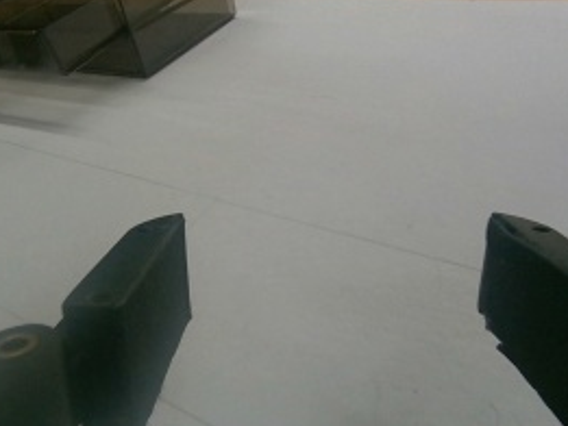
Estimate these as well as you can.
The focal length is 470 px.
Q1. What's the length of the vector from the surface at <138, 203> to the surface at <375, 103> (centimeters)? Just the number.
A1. 14.7

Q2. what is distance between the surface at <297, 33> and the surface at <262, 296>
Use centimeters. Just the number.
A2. 27.4

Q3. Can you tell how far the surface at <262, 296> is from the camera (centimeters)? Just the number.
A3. 18.0

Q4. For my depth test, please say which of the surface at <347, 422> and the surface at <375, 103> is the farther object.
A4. surface at <375, 103>

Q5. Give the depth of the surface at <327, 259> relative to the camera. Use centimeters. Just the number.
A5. 19.0

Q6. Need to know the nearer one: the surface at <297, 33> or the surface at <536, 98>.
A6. surface at <536, 98>

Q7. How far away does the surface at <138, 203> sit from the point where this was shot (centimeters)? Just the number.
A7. 23.8

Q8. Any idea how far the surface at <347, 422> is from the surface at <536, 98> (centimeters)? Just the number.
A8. 21.2

